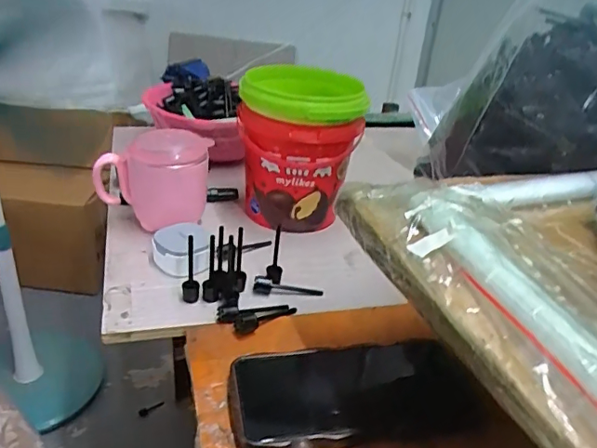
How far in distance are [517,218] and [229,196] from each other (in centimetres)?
37.7

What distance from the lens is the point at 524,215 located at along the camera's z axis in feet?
1.133

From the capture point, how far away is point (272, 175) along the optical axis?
53.9cm

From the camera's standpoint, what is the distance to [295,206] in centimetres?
55.2

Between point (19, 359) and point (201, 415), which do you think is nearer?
point (201, 415)

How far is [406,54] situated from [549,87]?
4.650 feet

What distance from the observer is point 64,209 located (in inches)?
56.18

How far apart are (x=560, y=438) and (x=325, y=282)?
0.330 m

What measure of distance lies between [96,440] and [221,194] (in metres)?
0.791

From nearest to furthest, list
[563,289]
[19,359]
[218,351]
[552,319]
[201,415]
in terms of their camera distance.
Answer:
1. [552,319]
2. [563,289]
3. [201,415]
4. [218,351]
5. [19,359]

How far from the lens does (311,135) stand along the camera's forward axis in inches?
20.03

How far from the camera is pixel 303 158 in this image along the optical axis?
0.525m

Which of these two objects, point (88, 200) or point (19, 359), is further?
point (88, 200)

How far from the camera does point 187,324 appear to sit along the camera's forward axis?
43.1cm

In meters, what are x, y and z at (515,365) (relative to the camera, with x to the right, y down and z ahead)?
(0.091, 0.060, 0.221)

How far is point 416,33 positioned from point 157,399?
1358 millimetres

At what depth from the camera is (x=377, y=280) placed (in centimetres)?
50.6

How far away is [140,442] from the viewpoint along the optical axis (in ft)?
3.686

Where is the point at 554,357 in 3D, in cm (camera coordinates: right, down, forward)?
(10.4, 5.4, 21.3)

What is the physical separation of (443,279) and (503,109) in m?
0.214

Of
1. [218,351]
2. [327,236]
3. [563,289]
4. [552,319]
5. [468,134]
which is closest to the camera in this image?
[552,319]

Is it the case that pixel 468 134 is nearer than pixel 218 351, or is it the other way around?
pixel 218 351

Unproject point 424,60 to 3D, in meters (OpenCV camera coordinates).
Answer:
(0.431, -0.558, 1.794)
